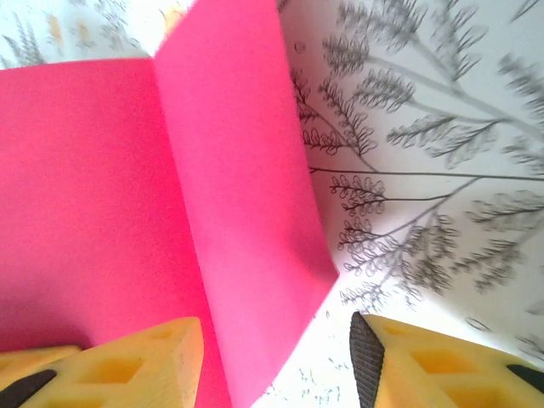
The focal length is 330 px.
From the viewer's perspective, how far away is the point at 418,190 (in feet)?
0.308

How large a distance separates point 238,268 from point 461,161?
0.317 ft

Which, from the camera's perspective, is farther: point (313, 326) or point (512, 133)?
point (313, 326)

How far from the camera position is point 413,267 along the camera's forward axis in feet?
0.329

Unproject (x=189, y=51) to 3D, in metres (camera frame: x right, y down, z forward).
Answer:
(-0.034, -0.061, 0.132)

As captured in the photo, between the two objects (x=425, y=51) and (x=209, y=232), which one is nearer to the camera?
(x=425, y=51)

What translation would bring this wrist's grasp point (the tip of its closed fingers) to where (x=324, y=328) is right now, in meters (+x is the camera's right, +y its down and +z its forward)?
(0.018, 0.013, 0.037)

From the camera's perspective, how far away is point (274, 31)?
4.07 inches

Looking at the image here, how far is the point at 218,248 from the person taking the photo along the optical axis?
5.98 inches

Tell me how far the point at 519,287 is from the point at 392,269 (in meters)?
0.033

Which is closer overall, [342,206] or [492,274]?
[492,274]

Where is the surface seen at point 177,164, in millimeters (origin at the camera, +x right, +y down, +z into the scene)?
(-48, -19, 163)

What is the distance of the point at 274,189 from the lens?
4.85 inches

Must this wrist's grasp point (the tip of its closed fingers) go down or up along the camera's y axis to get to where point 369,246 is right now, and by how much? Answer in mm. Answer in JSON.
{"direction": "up", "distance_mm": 21}

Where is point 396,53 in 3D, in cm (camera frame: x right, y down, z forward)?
(3.3, -4.0, 8.8)

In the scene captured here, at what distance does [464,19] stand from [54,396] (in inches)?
4.46

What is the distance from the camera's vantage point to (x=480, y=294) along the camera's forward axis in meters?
0.090

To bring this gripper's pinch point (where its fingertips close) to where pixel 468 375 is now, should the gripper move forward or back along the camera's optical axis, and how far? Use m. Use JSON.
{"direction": "back", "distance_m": 0.034}

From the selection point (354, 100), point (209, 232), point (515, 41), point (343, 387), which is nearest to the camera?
point (515, 41)

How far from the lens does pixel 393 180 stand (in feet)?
0.321

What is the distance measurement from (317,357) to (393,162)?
8.7cm

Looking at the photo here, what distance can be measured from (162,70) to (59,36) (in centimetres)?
12.5

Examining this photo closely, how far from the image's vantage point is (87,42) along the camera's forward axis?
0.195 m

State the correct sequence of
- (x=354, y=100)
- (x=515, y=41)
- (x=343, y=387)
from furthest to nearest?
(x=343, y=387) → (x=354, y=100) → (x=515, y=41)

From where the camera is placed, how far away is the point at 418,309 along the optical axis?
0.103 metres

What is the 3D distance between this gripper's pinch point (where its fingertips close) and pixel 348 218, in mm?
42

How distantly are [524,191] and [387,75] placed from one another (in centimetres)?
4.5
